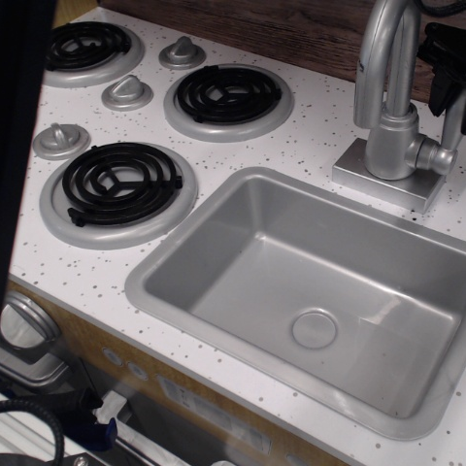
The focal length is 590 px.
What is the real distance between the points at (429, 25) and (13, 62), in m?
0.363
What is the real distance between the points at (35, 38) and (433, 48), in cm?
37.1
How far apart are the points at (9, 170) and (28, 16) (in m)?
0.037
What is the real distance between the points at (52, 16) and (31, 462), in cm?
20.6
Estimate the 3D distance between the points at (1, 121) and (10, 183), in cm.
1.6
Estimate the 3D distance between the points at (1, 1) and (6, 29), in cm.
0.6
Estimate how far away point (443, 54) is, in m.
0.448
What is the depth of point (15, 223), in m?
0.149
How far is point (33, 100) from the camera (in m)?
0.135
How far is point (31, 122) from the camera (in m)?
0.138
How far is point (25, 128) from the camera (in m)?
0.137
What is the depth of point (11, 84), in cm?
13.0
